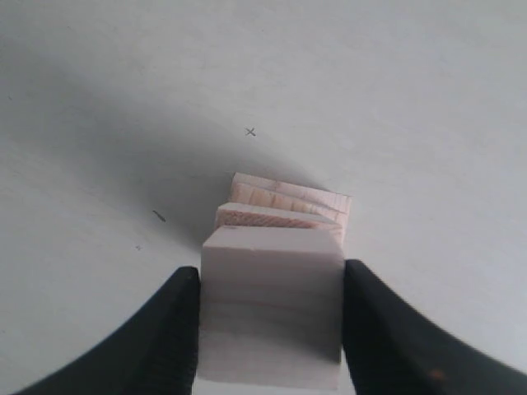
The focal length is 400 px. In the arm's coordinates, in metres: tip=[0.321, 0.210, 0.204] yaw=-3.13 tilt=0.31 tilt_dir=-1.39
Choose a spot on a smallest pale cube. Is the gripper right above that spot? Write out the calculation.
Smallest pale cube: at (272, 313)
Spot straight below the gripper: (267, 295)
Error right in the picture ≈ 0.001 m
Error up in the picture ≈ -0.003 m
Picture right, in the arm's axes = (cos(yaw), sin(yaw)) = (cos(-3.13), sin(-3.13)) = (-1.000, -0.012)
Picture up, in the arm's axes = (-sin(yaw), cos(yaw)) = (0.012, -1.000)
Move = error right * picture right + error up * picture up = 0.001 * (-1.000, -0.012) + (-0.003) * (0.012, -1.000) = (-0.001, 0.003) m
Target = tip + move = (0.321, 0.210) + (-0.001, 0.003) = (0.320, 0.213) m
Length of the move = sqrt((-0.001)^2 + 0.003^2) = 0.003 m
Lined up (within 0.02 m)? 0.003 < 0.02, so yes
